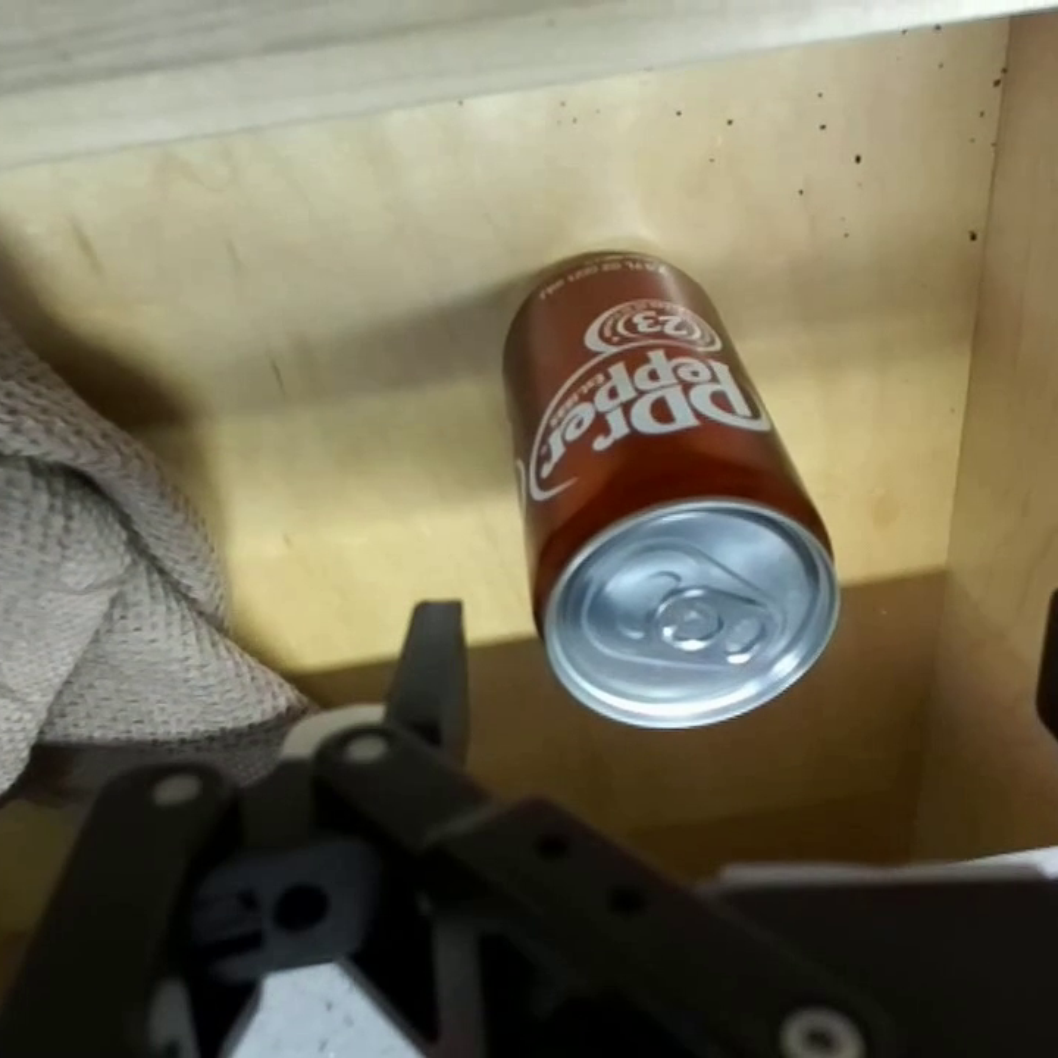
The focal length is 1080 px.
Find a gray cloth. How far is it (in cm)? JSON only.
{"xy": [5, 567], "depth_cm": 25.5}
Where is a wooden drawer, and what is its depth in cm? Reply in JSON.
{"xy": [985, 193], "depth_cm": 25.9}
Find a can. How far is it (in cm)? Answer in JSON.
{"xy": [684, 582], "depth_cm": 19.2}
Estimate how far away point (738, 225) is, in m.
0.258
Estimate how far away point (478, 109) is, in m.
0.236
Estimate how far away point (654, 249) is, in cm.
25.9
